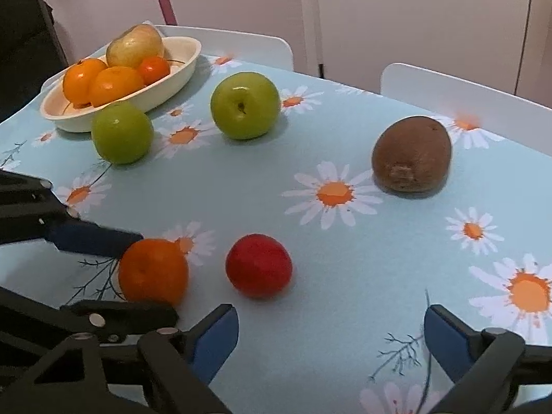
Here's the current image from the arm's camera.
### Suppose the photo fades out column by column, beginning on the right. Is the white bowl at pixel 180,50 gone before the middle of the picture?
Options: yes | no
no

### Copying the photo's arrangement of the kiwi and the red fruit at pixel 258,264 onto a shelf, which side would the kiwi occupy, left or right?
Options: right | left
right

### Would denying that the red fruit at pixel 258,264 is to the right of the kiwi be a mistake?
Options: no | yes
no

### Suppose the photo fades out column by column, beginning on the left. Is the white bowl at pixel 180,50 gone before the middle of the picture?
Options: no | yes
yes

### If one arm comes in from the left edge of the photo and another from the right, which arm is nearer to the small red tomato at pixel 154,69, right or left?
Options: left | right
left

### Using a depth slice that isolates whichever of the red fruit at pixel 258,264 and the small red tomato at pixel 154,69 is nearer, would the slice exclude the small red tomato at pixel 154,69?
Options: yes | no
yes

